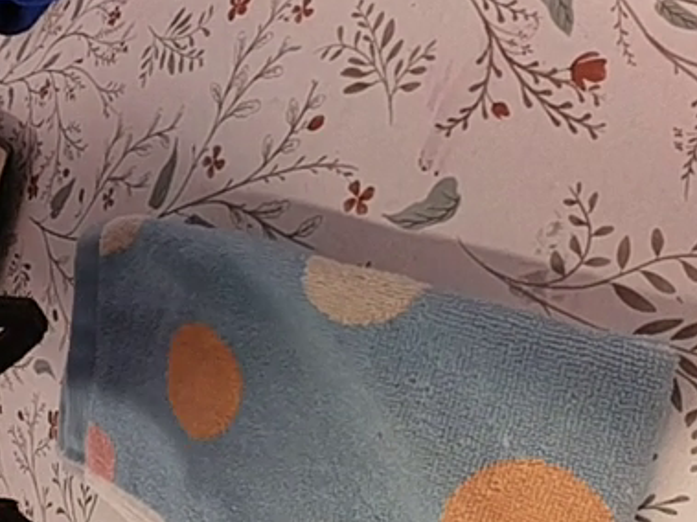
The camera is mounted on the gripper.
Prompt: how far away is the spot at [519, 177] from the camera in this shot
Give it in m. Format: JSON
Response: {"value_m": 0.180}

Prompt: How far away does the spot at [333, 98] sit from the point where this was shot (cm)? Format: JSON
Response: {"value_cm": 23.0}

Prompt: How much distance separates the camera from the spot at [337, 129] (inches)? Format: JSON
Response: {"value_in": 8.9}

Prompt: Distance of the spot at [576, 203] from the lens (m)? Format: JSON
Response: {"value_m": 0.168}

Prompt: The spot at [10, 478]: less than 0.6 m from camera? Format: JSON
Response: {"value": true}

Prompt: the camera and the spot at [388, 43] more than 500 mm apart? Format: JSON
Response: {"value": false}

